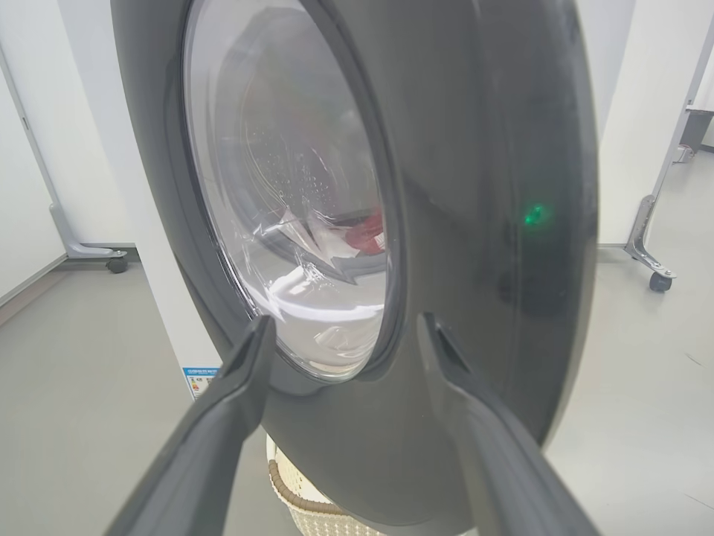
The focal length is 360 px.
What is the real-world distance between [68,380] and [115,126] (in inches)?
21.49

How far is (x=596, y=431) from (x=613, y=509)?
6.24 inches

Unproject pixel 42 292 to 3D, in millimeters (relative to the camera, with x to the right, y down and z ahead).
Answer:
(-834, 65, 902)

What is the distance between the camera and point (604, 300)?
1.12 m

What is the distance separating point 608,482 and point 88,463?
2.768 ft

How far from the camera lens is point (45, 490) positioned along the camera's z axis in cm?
47.6

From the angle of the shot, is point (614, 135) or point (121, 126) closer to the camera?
point (121, 126)

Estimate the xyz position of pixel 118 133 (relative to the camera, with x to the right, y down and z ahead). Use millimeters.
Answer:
(-266, -151, 395)

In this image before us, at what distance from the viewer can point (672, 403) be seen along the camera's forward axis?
0.76 metres

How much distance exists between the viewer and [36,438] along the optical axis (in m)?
0.55

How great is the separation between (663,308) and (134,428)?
1427 mm

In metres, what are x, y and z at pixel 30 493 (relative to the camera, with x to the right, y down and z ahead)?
(-0.474, 0.326, 0.468)

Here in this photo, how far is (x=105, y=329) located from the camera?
0.80 meters

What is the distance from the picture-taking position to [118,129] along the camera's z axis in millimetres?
393

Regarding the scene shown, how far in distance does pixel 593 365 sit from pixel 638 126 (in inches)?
23.67

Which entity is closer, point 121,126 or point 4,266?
point 121,126

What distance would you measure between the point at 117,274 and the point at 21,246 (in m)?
0.23

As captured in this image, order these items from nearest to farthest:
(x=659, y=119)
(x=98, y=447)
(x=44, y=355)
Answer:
(x=98, y=447)
(x=44, y=355)
(x=659, y=119)

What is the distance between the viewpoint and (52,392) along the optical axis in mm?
627

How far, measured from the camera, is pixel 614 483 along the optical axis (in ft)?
1.93

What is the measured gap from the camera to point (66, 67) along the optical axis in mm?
822

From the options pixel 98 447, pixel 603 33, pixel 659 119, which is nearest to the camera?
pixel 603 33
